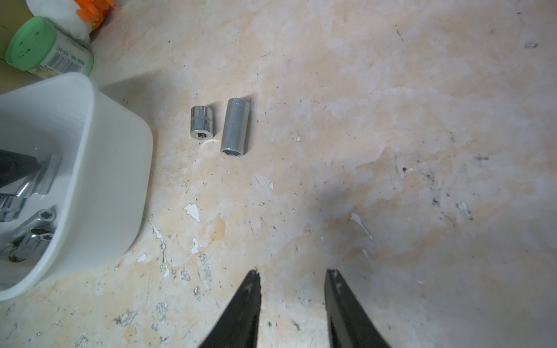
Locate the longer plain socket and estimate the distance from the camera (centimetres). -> (235, 126), 16.8 cm
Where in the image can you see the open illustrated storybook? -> I don't see the open illustrated storybook anywhere in the frame.
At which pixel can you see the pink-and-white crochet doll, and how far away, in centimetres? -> No pink-and-white crochet doll in view, so I can't say.
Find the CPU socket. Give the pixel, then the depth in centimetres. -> I don't see a CPU socket.
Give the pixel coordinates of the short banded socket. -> (201, 122)
